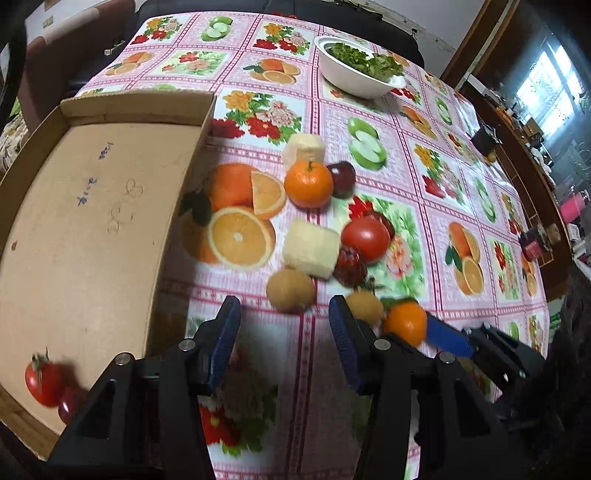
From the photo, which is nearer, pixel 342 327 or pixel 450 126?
pixel 342 327

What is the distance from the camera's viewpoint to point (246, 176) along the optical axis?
6.92 inches

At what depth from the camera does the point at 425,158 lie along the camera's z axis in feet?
0.829

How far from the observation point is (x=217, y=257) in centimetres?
14.4

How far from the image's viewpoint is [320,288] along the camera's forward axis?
0.150 meters

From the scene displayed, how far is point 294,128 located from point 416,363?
8.71 inches

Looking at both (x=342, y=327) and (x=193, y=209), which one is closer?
(x=342, y=327)

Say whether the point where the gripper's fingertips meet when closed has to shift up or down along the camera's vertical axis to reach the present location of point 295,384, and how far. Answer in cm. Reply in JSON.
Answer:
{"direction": "down", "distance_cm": 5.2}

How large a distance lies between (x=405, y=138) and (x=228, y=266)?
0.283 m

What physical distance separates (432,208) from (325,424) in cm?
23.3

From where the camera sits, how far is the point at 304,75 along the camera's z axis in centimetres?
27.4

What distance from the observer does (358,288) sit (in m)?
0.154

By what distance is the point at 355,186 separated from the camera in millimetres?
197

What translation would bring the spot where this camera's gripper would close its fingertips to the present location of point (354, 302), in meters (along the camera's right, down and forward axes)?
(0.043, 0.002, 0.001)

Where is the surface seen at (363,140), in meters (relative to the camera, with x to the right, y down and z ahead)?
(0.090, -0.116, 0.230)

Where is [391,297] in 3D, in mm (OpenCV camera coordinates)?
(83, 42, 158)

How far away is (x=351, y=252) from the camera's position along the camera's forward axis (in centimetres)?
13.4

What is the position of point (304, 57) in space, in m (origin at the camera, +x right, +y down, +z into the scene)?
(0.035, -0.313, 0.292)

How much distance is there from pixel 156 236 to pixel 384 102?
0.369 metres

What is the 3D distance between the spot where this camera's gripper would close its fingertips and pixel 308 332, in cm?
2.8

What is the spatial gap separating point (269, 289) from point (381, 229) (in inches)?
3.35

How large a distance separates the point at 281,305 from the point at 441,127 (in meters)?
0.458

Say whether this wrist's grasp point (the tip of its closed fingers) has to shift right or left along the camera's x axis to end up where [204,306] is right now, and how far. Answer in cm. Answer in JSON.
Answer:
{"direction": "left", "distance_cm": 4.8}

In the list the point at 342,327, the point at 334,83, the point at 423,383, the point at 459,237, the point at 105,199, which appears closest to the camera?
the point at 423,383

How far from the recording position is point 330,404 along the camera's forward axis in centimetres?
11.7

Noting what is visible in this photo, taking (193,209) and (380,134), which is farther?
(380,134)

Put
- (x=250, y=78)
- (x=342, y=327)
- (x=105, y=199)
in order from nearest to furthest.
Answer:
(x=342, y=327), (x=105, y=199), (x=250, y=78)
